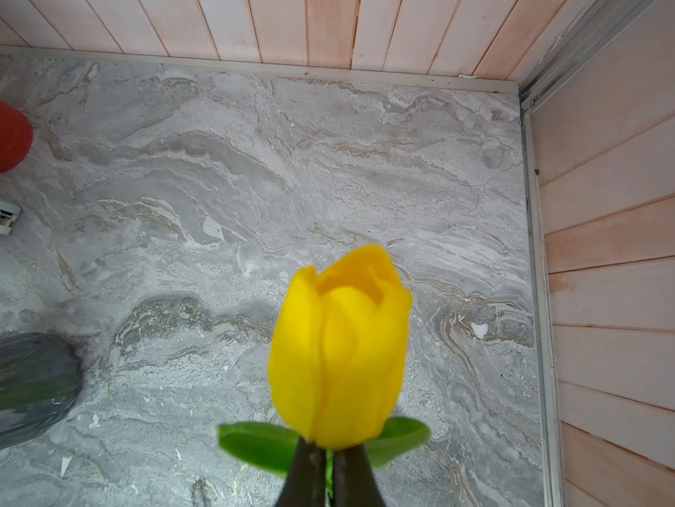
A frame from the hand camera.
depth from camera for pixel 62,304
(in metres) The camera is 0.341 m from pixel 62,304.
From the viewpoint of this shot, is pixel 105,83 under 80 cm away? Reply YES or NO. YES.
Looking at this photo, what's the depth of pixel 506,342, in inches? Somewhere near 14.1 in.
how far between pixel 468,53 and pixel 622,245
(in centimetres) Looks like 28.9 cm.
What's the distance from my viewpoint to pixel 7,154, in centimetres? It's roughly 35.0 cm from the lens.
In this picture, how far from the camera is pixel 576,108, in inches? 15.0 in, roughly.
